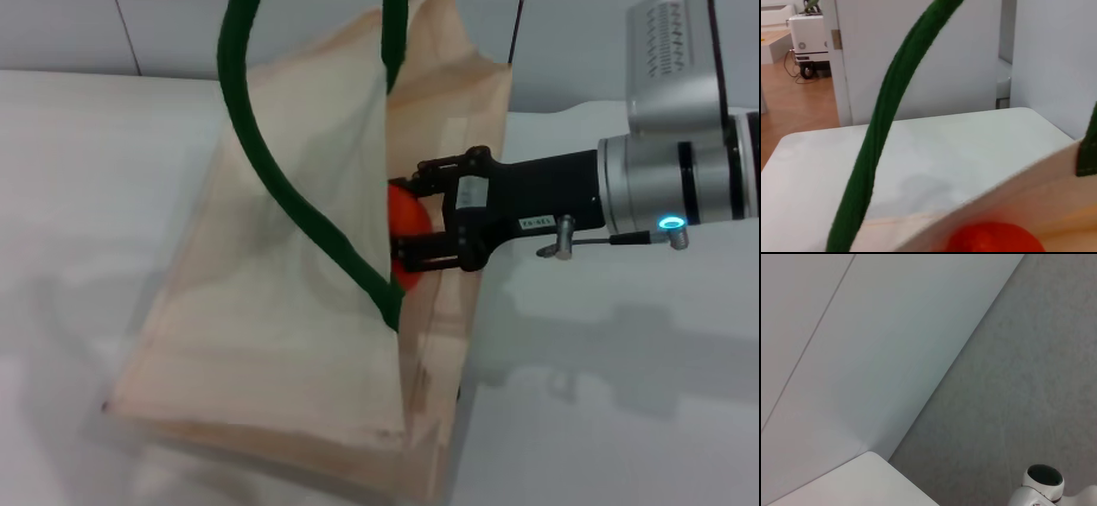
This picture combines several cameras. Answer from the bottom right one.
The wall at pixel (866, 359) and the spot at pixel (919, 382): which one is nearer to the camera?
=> The wall at pixel (866, 359) is closer.
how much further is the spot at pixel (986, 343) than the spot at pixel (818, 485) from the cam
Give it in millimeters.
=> Looks like 396 mm.
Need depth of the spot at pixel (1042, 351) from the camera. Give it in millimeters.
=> Somewhere near 944 mm.
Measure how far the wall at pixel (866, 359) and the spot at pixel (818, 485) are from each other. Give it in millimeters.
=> approx 269 mm
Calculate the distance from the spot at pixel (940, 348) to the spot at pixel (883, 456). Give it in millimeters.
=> Close to 418 mm.
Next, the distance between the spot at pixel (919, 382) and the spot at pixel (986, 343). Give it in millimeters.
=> It comes to 278 mm.
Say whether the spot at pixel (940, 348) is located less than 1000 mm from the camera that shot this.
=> Yes.
